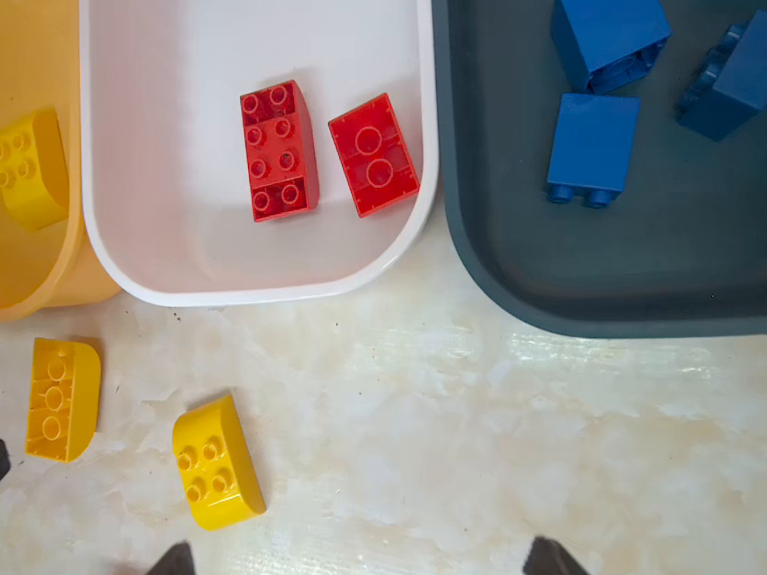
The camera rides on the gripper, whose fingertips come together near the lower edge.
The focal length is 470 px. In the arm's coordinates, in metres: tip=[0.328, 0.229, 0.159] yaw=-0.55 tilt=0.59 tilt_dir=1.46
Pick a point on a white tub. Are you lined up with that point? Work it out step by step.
White tub: at (194, 10)
Spot straight below the gripper: (436, 427)
Offset right in the image ≈ -0.139 m
Offset up in the image ≈ 0.222 m
Image right, in the arm's axes = (cos(yaw), sin(yaw)) = (cos(-0.55), sin(-0.55)) = (0.853, -0.523)
Image up, in the arm's axes = (-sin(yaw), cos(yaw)) = (0.523, 0.853)
Move = offset right * image right + offset up * image up = -0.139 * (0.853, -0.523) + 0.222 * (0.523, 0.853) = (-0.002, 0.262) m
New position = tip + move = (0.328, 0.229) + (-0.002, 0.262) = (0.326, 0.491) m
Length of the move = sqrt((-0.002)^2 + 0.262^2) = 0.262 m
Lined up (within 0.02 m)? 0.262 >= 0.02, so no
